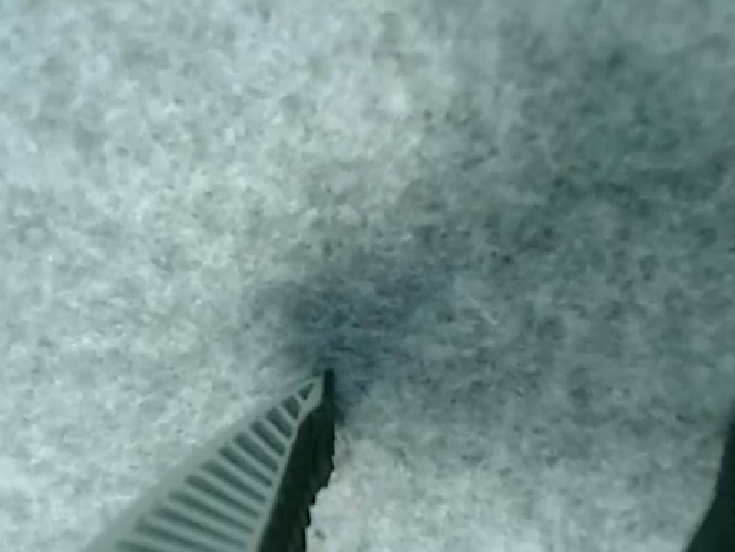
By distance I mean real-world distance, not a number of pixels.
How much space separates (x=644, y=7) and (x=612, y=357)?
6.2 centimetres

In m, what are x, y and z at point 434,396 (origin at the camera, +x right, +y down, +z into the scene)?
(0.013, 0.024, 0.129)

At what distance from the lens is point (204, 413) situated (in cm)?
13.4

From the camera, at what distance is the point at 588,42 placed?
0.104 meters

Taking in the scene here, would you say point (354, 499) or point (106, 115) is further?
point (354, 499)

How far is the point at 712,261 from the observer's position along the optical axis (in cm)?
11.5

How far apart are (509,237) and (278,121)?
0.149ft

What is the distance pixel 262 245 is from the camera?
0.395 ft

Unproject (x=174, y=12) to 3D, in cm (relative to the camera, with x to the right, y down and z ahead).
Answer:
(-3.1, -4.3, 10.7)

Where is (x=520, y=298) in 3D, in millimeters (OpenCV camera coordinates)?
(29, 4, 120)

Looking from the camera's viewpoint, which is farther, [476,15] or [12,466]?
[12,466]

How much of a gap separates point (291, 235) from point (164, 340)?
0.034 meters

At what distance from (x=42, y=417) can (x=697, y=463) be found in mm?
135

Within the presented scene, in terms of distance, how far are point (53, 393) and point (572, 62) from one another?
0.118 metres

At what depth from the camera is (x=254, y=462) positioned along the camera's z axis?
0.314 ft

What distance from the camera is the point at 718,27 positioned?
0.102 m

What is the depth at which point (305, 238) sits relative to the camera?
0.391 ft

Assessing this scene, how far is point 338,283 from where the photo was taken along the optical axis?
0.122m

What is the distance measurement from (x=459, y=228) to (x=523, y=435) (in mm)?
46

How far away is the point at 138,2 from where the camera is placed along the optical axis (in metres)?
0.106

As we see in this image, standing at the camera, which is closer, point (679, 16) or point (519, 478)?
point (679, 16)
